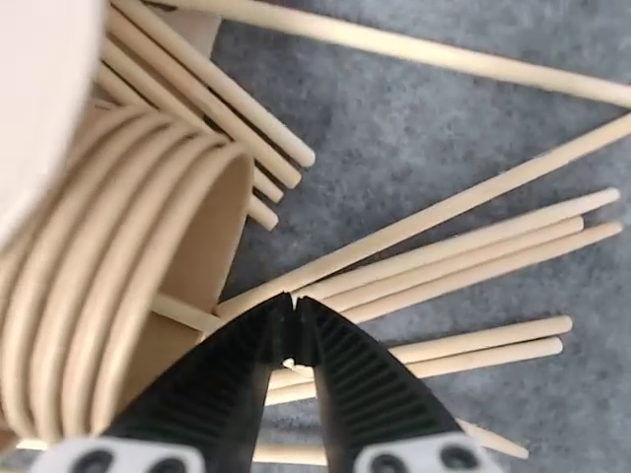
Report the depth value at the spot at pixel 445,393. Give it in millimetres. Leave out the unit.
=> 166
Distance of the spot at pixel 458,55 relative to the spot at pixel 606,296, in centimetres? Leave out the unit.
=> 10.1
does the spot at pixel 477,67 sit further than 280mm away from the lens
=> No
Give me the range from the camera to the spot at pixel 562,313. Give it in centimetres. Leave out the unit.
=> 16.2
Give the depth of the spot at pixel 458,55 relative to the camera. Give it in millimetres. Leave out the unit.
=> 148
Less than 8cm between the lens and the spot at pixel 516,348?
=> No
